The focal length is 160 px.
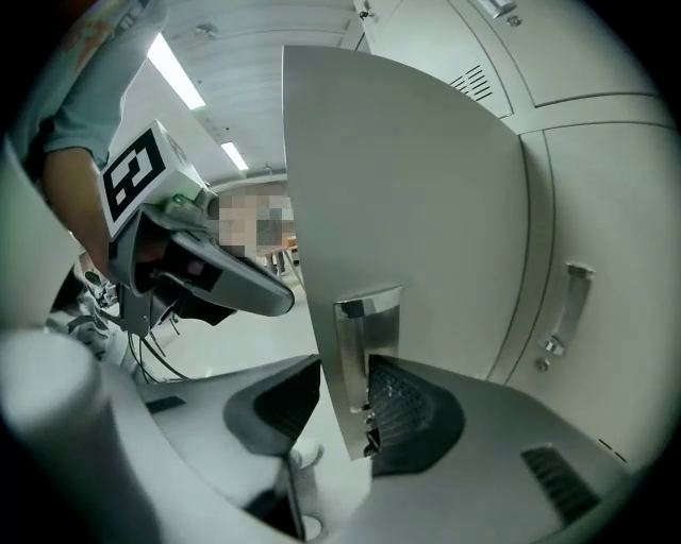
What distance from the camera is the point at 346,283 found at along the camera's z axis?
0.089 m

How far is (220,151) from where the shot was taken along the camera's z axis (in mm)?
2287

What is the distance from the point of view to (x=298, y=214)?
0.077 m

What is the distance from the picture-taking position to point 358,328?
0.092 metres

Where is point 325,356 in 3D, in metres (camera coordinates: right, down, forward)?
(-0.012, 0.052, 0.097)

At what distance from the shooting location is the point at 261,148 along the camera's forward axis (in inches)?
105.27

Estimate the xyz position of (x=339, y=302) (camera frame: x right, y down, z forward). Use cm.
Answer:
(-0.2, 1.5, 8.9)

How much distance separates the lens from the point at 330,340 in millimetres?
96

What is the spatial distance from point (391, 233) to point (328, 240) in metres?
0.035

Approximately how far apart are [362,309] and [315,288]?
28 mm

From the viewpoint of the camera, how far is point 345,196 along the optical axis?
0.259 feet

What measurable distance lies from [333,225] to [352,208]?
0.014 meters

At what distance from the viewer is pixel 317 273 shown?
3.37 inches

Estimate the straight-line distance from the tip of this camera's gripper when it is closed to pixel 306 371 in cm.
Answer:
2.7

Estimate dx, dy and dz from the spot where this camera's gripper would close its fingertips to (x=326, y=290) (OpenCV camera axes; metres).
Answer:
(-0.003, -0.045, -0.018)

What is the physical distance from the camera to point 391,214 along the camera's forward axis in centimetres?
8.4

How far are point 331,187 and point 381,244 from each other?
4.1 centimetres

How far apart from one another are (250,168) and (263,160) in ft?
1.374

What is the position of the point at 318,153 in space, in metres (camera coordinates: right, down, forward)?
(-0.013, -0.064, 0.072)
